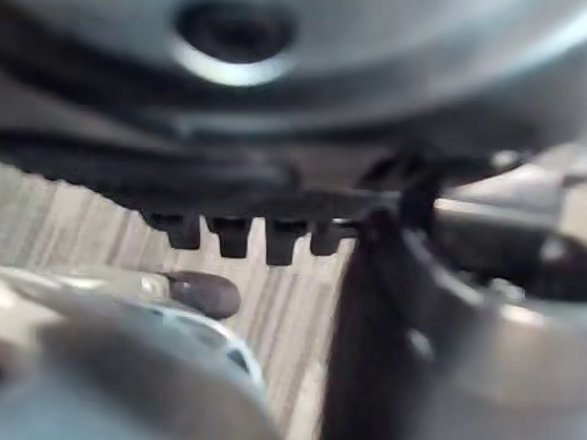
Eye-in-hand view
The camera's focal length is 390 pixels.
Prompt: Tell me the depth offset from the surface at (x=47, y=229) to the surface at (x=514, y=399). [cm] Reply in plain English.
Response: I'd say -48.3 centimetres.

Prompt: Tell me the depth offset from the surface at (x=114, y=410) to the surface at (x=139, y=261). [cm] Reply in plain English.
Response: I'd say 48.2 centimetres.

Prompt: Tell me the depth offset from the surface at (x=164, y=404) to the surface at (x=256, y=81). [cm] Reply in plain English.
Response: I'd say -2.7 centimetres.

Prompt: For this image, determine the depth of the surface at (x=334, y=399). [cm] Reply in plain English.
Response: That's 6.0 centimetres.

